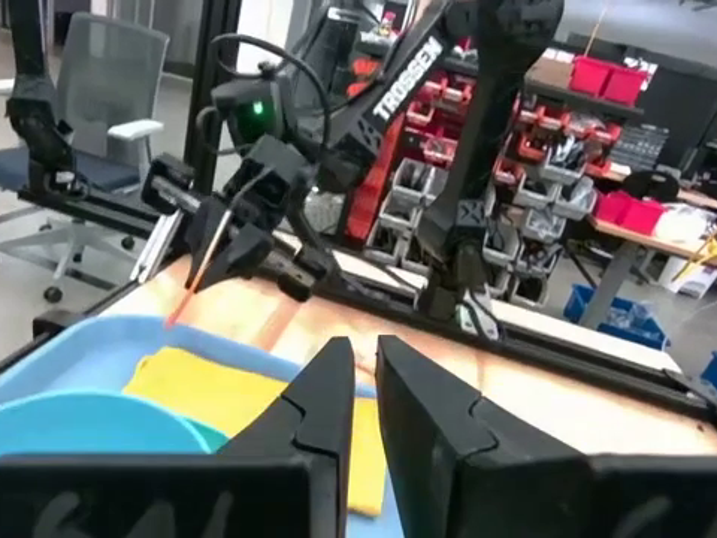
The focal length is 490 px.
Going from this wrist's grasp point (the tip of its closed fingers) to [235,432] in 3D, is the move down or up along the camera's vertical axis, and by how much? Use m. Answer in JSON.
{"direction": "down", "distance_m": 0.117}

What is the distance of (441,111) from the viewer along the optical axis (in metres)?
2.28

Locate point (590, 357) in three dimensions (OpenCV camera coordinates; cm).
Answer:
(31.4, 12.1, 68.2)

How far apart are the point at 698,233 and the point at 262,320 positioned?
6.988 ft

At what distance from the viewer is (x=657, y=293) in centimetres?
379.4

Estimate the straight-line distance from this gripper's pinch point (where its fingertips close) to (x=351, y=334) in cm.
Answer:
49.0

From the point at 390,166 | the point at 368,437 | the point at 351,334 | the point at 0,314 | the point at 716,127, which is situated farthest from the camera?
the point at 716,127

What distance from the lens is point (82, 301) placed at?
1.93 m

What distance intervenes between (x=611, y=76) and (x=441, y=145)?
27.89 inches

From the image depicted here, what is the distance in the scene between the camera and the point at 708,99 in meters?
3.93

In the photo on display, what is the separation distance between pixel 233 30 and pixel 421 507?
617mm

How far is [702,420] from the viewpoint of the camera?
634 mm

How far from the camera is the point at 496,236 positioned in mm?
2276

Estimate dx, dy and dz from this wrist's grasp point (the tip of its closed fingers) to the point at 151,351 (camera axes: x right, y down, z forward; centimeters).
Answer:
(-20.5, 6.3, 34.8)

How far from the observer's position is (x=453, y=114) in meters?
2.25

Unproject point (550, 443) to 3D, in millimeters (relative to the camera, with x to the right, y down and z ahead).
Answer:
(24, 22, 63)

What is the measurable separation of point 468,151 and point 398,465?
53.9cm

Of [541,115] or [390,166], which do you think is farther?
[390,166]

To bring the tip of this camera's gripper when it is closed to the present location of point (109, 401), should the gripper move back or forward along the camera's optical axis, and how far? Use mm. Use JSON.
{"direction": "forward", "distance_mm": 175}

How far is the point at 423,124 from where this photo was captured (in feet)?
7.65

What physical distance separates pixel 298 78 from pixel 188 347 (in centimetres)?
28.9

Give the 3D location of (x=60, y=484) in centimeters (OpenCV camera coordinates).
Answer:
(-2.2, 1.6, 3.3)

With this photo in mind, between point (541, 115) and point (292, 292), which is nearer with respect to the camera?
point (292, 292)

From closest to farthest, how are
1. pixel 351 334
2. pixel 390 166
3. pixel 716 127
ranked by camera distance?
pixel 351 334 < pixel 390 166 < pixel 716 127

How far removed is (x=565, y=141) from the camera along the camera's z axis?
2.03 metres

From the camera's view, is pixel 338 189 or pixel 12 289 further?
pixel 12 289

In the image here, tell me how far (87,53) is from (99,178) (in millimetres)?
687
